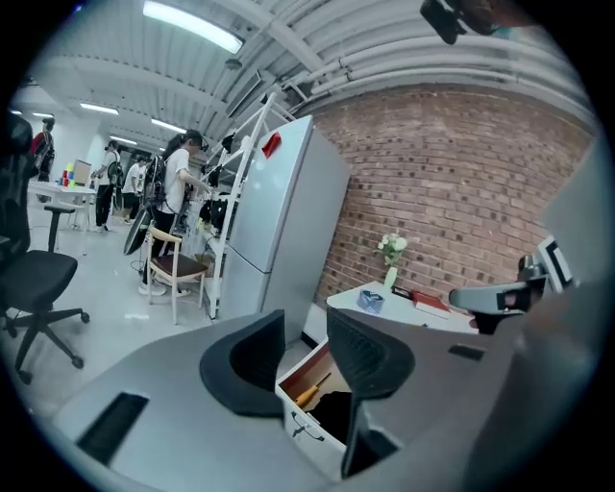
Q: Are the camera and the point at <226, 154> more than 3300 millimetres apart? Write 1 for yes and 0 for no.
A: 0
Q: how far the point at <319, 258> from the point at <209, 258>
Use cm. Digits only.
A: 98.0
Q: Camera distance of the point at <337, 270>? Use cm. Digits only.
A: 108.8
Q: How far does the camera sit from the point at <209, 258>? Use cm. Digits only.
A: 117.0
